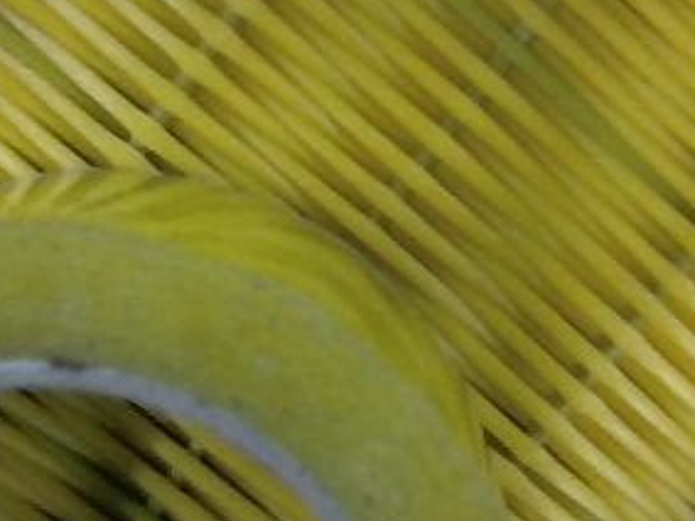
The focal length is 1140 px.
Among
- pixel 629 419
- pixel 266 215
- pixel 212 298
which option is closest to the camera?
pixel 212 298

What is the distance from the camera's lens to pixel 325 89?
0.541ft

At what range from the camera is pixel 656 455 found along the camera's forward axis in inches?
7.00

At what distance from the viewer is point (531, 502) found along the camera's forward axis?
0.178m

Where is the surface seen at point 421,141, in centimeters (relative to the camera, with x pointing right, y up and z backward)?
(1.1, 1.7, -16.7)

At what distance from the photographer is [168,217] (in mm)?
139

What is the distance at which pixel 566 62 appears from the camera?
16.5 centimetres

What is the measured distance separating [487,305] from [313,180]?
0.106 feet

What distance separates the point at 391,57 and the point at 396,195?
0.066 ft

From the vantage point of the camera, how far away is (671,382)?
17.5 cm

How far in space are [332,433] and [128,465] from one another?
0.064 meters

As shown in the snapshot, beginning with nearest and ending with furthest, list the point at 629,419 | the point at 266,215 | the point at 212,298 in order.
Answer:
the point at 212,298 → the point at 266,215 → the point at 629,419

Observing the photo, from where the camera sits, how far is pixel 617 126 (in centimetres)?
16.7

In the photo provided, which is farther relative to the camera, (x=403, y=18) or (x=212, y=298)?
(x=403, y=18)

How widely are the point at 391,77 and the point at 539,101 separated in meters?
0.022

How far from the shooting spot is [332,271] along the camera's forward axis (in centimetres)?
14.8

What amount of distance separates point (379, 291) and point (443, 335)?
0.75 inches

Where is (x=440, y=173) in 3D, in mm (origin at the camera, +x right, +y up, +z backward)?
(14, 13, -169)

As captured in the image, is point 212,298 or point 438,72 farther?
point 438,72

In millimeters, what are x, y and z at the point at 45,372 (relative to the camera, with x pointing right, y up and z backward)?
(-32, -12, -119)

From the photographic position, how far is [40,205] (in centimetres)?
14.6

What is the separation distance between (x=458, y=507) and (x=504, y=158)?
63mm
